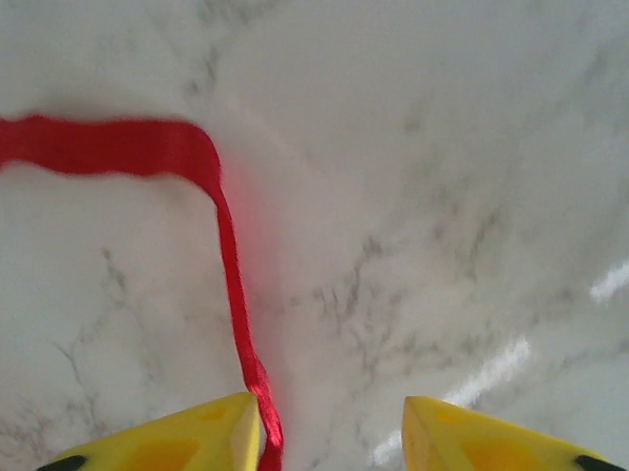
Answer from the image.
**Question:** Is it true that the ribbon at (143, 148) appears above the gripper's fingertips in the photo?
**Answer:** yes

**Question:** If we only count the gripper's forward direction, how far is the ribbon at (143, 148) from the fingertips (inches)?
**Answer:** 2.3 inches

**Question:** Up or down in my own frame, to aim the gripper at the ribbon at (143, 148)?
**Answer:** up

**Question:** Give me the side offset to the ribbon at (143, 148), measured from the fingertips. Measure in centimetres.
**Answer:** 5.8 centimetres to the left

